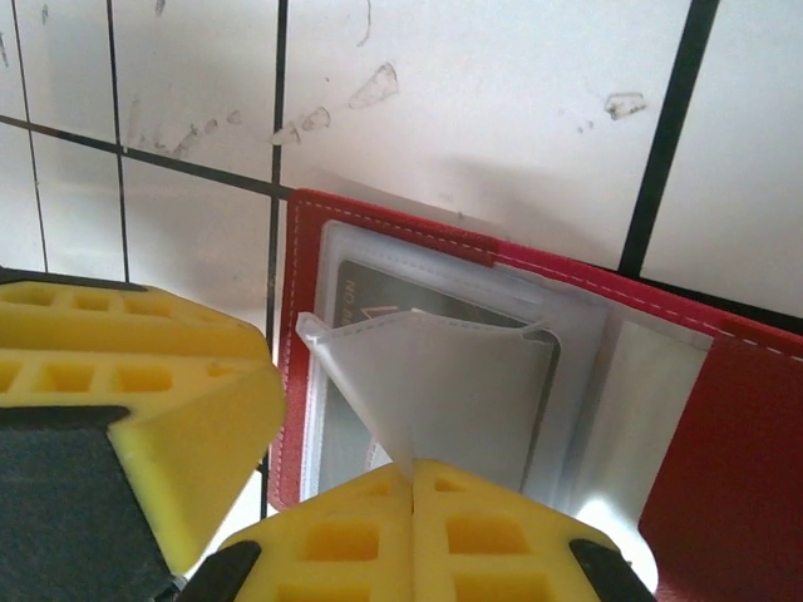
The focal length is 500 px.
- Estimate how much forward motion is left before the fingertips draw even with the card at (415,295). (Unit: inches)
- ~1.4 inches
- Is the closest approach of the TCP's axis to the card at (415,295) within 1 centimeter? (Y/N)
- N
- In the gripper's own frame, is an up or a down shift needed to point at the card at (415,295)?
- up
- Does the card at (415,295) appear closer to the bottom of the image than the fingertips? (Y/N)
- N
